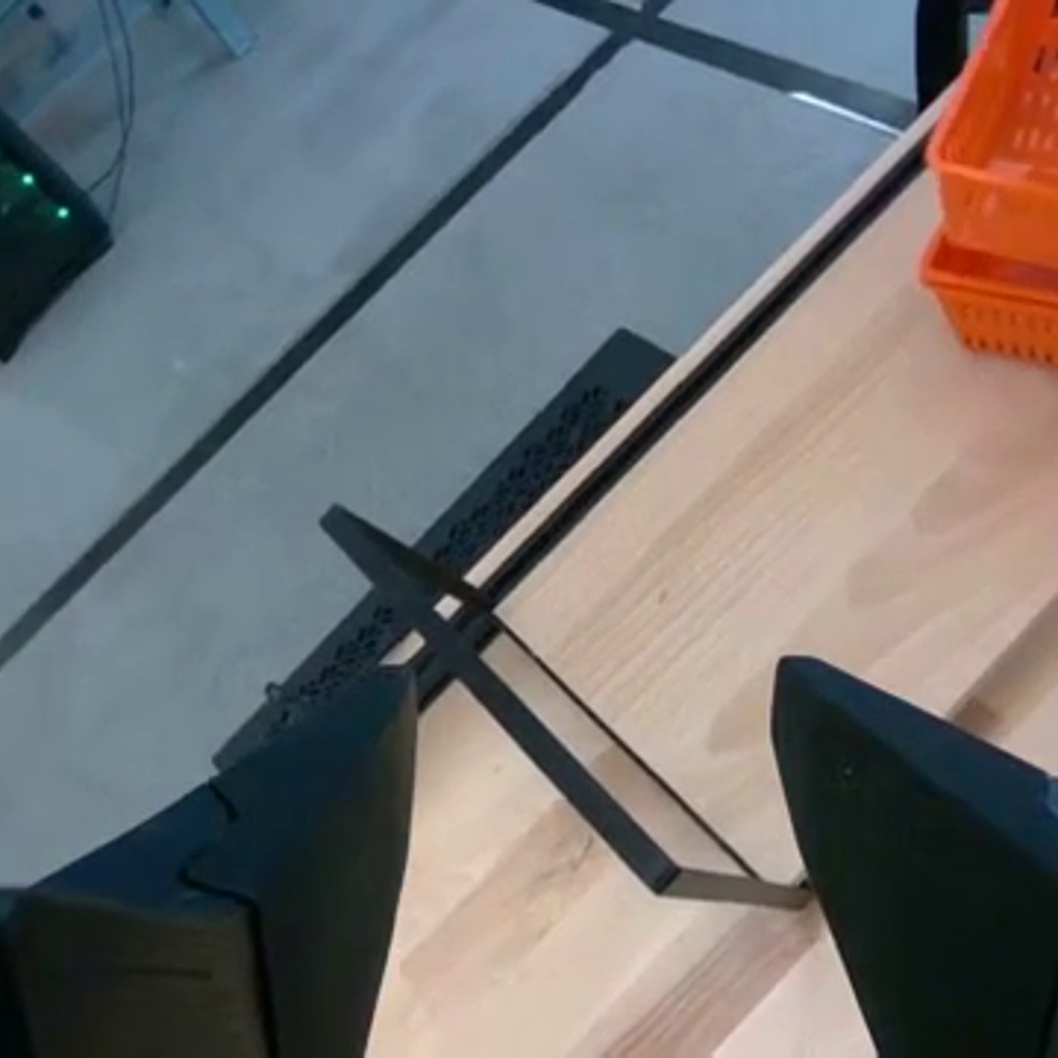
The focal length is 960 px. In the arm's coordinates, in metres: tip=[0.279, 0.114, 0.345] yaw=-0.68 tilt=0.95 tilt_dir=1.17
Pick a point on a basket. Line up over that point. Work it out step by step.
Basket: at (1033, 312)
Where the gripper would land: (834, 1002)
Gap right in the image ≈ 0.135 m
Gap up in the image ≈ 0.257 m
Image right, in the arm's axes = (cos(yaw), sin(yaw)) = (cos(-0.68), sin(-0.68)) = (0.778, -0.629)
Image up, in the arm's axes = (-sin(yaw), cos(yaw)) = (0.629, 0.778)
Move = gap right · image right + gap up · image up = 0.135 · (0.778, -0.629) + 0.257 · (0.629, 0.778) = (0.267, 0.115) m
Target = tip + move = (0.279, 0.114) + (0.267, 0.115) = (0.546, 0.229) m
Length of the move = √(0.267² + 0.115²) = 0.291 m
Lined up already (within 0.02 m)? 0.291 ≥ 0.02, so no
